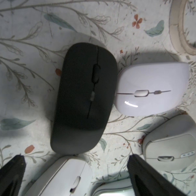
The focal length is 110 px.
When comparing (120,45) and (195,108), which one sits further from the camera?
(195,108)

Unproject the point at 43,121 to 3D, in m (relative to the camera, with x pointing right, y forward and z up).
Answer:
(-0.057, 0.106, -0.023)

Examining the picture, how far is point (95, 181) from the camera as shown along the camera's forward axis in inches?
6.71

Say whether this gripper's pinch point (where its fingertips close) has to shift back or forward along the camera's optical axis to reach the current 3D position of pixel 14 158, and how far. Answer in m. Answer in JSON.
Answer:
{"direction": "back", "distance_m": 0.018}

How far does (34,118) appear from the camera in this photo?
101mm

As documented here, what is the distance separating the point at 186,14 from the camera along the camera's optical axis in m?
0.15

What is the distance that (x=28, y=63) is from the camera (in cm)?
8.6

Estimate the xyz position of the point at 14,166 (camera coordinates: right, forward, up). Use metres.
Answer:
(-0.063, 0.072, -0.049)

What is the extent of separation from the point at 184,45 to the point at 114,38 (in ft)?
0.30

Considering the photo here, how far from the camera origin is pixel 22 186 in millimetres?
116

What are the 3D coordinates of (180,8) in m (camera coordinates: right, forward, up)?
(0.083, 0.135, 0.088)

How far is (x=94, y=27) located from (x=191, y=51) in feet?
0.43

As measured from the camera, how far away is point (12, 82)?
8.3cm

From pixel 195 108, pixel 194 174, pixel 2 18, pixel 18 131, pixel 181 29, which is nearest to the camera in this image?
pixel 2 18

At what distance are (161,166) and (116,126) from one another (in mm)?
94

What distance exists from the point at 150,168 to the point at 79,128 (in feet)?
0.19

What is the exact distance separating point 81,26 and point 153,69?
8.3cm

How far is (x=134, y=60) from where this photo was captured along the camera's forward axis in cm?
13.9

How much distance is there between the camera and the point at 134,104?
135 millimetres

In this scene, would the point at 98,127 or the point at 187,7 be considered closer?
the point at 98,127

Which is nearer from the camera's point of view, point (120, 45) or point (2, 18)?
point (2, 18)

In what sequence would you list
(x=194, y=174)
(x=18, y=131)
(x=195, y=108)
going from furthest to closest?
(x=194, y=174), (x=195, y=108), (x=18, y=131)

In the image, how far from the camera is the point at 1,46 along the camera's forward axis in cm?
7.3

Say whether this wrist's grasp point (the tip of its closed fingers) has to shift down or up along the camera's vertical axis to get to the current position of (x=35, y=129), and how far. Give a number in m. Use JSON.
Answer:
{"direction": "up", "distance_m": 0.019}

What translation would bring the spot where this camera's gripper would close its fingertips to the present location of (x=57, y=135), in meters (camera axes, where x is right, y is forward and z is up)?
(-0.017, 0.004, 0.017)

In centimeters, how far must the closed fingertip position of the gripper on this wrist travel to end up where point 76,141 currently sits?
1.9

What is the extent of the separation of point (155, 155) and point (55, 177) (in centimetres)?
14.2
